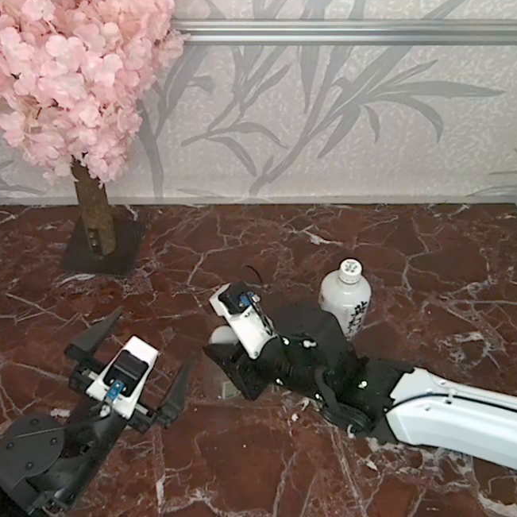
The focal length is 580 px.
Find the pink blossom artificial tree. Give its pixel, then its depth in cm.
(72, 51), 65.0 cm
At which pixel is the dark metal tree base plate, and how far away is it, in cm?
(79, 256), 113.6 cm
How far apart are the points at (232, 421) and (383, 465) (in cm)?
24.0
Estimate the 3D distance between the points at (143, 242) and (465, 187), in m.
0.701
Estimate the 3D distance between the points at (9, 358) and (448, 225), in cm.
88.0
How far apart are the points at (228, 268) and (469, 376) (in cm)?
46.7
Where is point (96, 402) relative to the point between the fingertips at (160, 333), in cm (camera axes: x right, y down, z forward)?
-5.7, 6.1, -7.4
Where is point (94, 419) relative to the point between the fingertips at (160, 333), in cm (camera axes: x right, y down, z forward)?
-5.6, 7.6, -8.4
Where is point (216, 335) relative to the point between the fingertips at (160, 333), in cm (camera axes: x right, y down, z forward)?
6.3, 1.8, 11.1
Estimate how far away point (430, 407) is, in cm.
56.1
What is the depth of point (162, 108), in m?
1.100
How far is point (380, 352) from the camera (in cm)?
100.5
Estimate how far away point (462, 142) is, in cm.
117.3
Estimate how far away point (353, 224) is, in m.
1.201
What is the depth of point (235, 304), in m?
0.691
